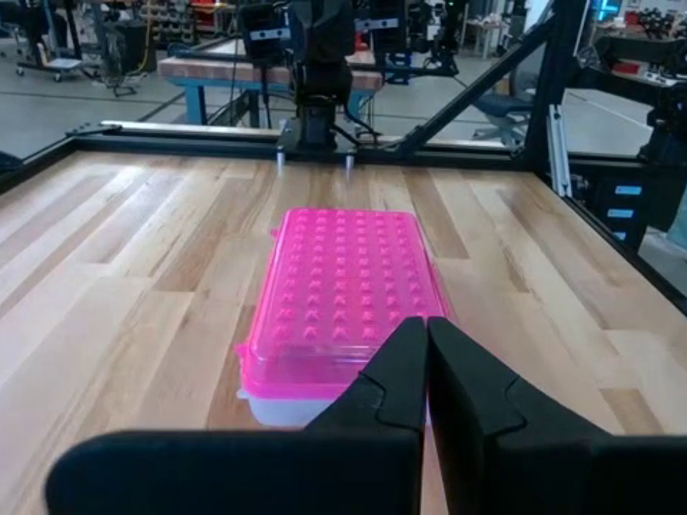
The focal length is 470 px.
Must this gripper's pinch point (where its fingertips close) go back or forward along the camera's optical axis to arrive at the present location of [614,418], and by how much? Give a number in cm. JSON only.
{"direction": "forward", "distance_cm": 19.2}

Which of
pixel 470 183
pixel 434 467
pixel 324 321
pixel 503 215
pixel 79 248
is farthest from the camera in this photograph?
pixel 470 183

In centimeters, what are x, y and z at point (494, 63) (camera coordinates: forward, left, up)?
(69.5, -23.3, 29.9)

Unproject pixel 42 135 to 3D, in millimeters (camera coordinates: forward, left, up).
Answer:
(3539, 2152, 880)

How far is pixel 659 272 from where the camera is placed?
1.520 ft

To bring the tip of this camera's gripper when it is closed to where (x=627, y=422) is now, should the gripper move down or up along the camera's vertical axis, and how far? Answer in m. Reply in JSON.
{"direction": "down", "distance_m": 0.093}

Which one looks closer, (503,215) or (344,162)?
(503,215)

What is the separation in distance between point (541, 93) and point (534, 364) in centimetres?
52.5

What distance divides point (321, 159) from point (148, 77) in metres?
5.27

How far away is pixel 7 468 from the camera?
27.4 cm

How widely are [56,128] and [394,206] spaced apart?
395.1 centimetres

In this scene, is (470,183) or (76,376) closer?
(76,376)

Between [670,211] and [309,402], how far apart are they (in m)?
0.86

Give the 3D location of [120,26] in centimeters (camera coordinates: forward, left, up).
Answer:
(479.9, 218.3, 228.7)

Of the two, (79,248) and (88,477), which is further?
(79,248)

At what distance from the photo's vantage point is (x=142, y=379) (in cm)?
33.3

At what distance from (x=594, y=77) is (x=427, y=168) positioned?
1.254 feet

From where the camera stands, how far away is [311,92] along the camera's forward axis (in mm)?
707

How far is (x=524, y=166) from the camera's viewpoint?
2.505ft

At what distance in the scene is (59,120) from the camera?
3902 mm

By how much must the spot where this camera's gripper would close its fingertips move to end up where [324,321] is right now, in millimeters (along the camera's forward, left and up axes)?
(134, 30, -13)

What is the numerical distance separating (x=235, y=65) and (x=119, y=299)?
154.5cm

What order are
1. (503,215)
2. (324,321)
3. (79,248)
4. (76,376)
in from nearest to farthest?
(324,321) → (76,376) → (79,248) → (503,215)

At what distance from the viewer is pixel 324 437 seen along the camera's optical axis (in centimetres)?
3.5

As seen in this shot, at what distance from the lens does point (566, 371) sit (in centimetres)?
34.1

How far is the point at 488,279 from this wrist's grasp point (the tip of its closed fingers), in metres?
0.37

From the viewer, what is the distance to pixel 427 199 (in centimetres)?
64.2
